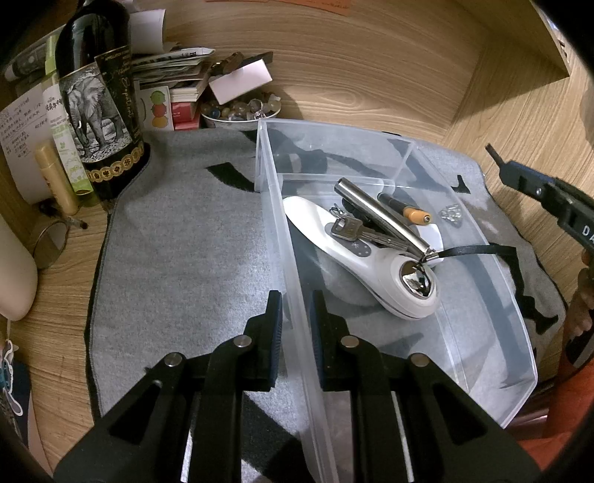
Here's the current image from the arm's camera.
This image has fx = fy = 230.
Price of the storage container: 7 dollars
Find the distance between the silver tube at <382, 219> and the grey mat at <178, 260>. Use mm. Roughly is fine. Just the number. 165
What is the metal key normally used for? It is used for opening and closing a lock.
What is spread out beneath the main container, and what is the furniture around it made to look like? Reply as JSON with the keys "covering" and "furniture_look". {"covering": "grey cloth with black patches", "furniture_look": "light wood"}
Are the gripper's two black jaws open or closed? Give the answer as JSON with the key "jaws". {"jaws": "open"}
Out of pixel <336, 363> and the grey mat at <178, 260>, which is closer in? pixel <336, 363>
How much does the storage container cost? 7 dollars
